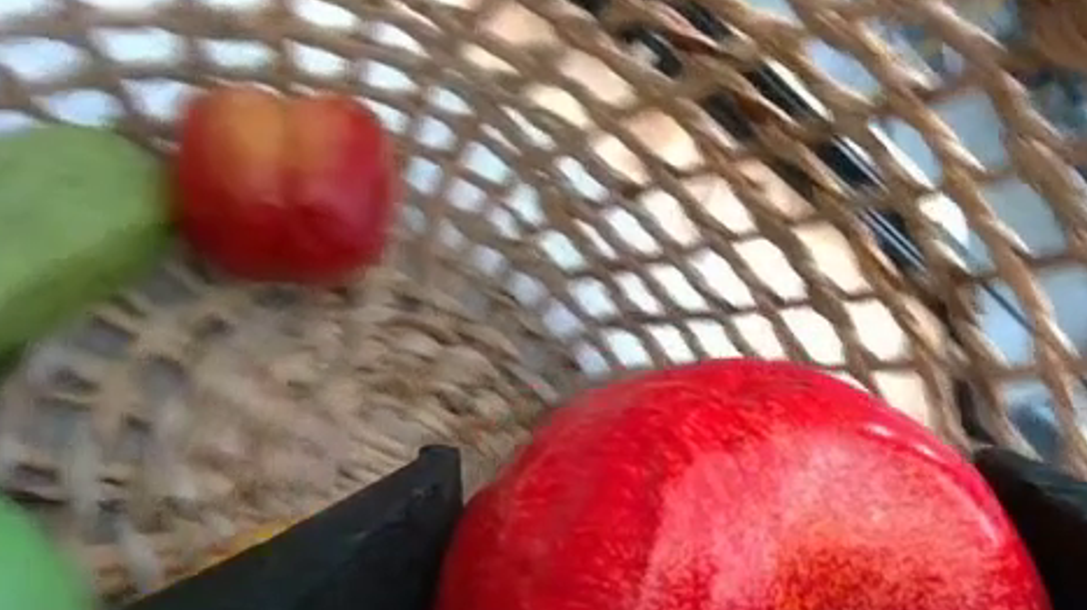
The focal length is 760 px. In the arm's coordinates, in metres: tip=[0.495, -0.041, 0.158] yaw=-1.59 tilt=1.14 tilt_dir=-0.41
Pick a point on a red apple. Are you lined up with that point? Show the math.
Red apple: at (748, 564)
Going straight down, the gripper lands at: (730, 476)
Error right in the image ~ -0.017 m (measured in the arm's xy plane; from this camera angle, the point appears right of the landing spot)
Error up in the image ~ -0.022 m
Image right, in the arm's axes = (cos(yaw), sin(yaw)) = (cos(-1.59), sin(-1.59)) = (-0.019, -1.000)
Image up, in the arm's axes = (-sin(yaw), cos(yaw)) = (1.000, -0.019)
Move = error right * image right + error up * image up = -0.017 * (-0.019, -1.000) + (-0.022) * (1.000, -0.019) = (-0.022, 0.017) m
New position = tip + move = (0.495, -0.041) + (-0.022, 0.017) = (0.473, -0.024) m
Length of the move = sqrt((-0.022)**2 + 0.017**2) = 0.028 m
Lined up (within 0.02 m)? 0.028 >= 0.02, so no
